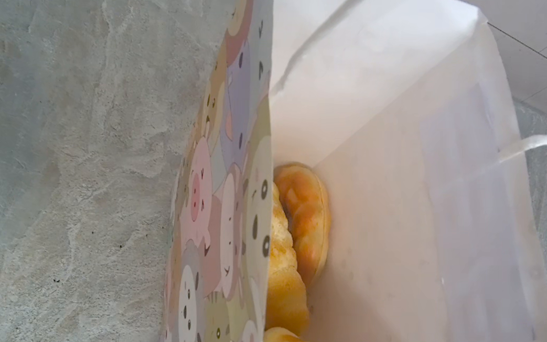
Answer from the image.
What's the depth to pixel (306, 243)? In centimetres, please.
28.9 centimetres
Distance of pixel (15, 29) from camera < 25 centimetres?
No
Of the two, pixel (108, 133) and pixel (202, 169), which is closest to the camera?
Pixel (202, 169)
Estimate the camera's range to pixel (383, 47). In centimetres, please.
19.9 centimetres
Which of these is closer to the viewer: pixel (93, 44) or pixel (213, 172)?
Pixel (213, 172)
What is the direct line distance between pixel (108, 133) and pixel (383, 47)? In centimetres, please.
27.0 centimetres
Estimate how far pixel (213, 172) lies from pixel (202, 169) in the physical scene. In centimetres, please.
3.0 centimetres
